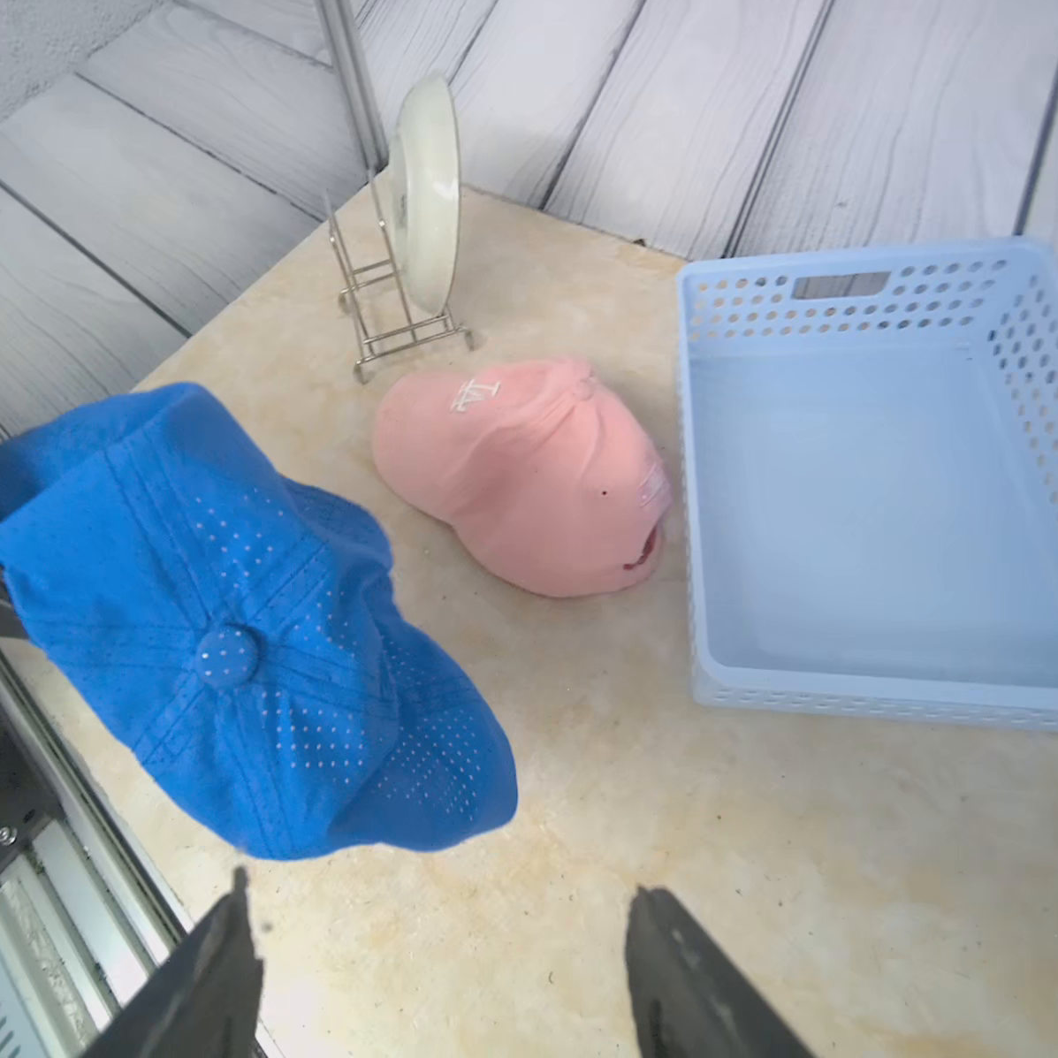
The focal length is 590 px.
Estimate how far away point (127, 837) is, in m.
0.443
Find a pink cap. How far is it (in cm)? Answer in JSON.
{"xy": [515, 448], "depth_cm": 42.5}
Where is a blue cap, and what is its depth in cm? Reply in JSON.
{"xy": [197, 581], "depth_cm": 14.5}
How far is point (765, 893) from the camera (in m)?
0.344
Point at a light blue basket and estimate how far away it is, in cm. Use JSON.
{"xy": [946, 562], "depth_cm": 40.2}
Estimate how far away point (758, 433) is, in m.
0.476
